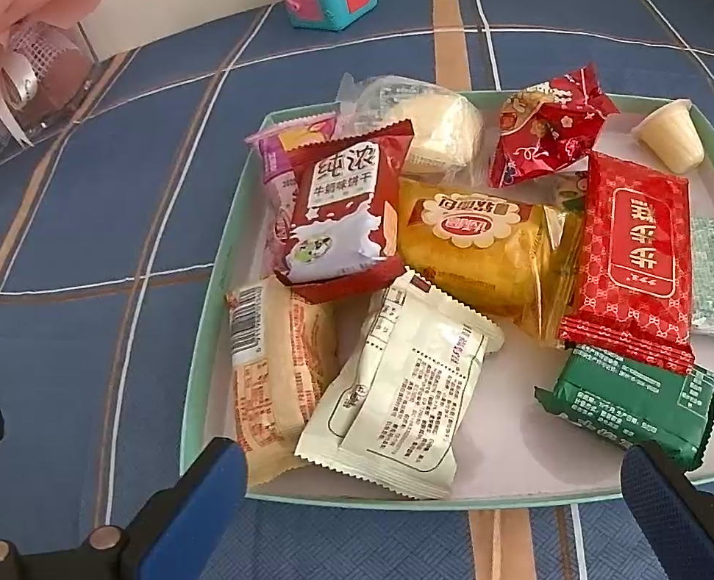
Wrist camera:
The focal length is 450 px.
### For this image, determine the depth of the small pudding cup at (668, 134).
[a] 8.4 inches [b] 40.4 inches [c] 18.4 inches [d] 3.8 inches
[a]

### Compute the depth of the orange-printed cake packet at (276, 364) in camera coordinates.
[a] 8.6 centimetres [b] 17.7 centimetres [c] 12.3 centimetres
[b]

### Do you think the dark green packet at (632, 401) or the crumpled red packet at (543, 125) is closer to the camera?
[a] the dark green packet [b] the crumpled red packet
[a]

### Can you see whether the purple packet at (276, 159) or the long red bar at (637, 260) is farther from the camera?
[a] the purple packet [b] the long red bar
[a]

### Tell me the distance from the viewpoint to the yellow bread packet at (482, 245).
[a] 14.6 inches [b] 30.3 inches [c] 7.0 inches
[c]

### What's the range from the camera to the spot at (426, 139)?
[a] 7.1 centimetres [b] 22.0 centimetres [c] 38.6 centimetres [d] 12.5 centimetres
[b]

